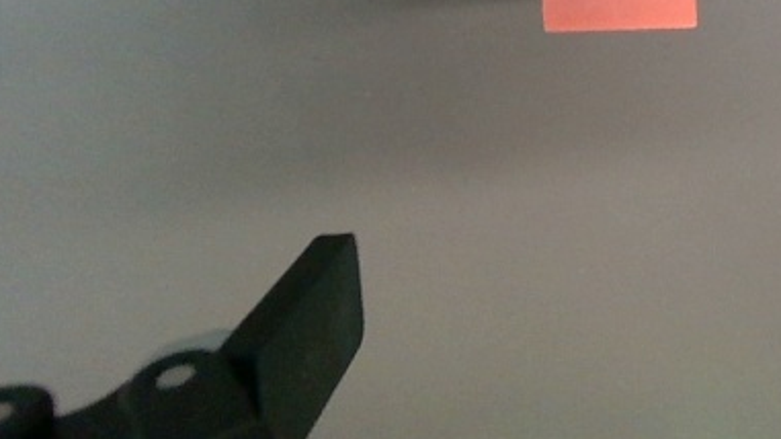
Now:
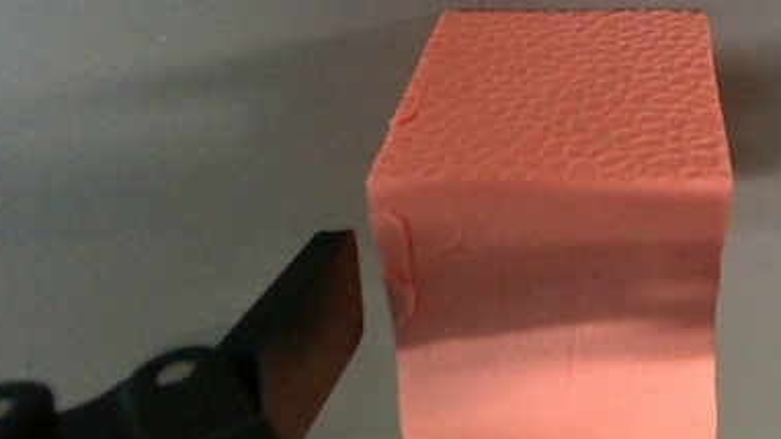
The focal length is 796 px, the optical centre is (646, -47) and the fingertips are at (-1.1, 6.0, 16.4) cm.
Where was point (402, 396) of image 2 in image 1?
[544, 0]
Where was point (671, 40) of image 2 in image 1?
out of view
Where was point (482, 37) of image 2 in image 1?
out of view
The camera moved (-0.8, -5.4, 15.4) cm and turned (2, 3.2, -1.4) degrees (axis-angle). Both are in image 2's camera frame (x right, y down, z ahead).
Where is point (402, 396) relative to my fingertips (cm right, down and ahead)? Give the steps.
In image 1: (544, 0)
Lens distortion: small
Corrected for the turn = (544, 0) rotated by (-2, -3.2, 1.4) degrees = (497, 25)
Parallax in y = 25 − 396 = -371 px
Pixels from centre = 25 − (-47) = 72 px
Depth = (focal length × move down − pixels from centre × move ahead) / parallax = (796 × (-5.4) − 72 × 15.4) / (-371) = (-4298.4 − 1108.8) / (-371) = -5407.2 / (-371) = 14.6 cm
Right of the camera = (x − centre x) × depth / focal length = (402 − 646) × 14.6 / 796 = -4.5 cm
Down from the camera = (y − centre y) × depth / focal length = (396 − (-47)) × 14.6 / 796 = 8.1 cm
From the fingertips = (right, down, depth) − fingertips = (-4.5, 8.1, 14.6) − (-1.1, 6.0, 16.4) = (-3.4, 2.1, -1.8) cm
If I closed now, would that point be between the fingertips? no
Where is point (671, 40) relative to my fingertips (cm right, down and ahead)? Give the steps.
In image 1: out of view, so can't triangulate
Estimated depth ≈ 17.2 cm
Right of the camera = (x − centre x) × depth / focal length = (671 − 646) × 17.2 / 796 = 0.5 cm
Down from the camera = (y − centre y) × depth / focal length = (40 − (-47)) × 17.2 / 796 = 1.9 cm
From the fingertips = (right, down, depth) − fingertips = (0.5, 1.9, 17.2) − (-1.1, 6.0, 16.4) = (1.6, -4.1, 0.8) cm
If I closed now, would that point be between the fingertips? no
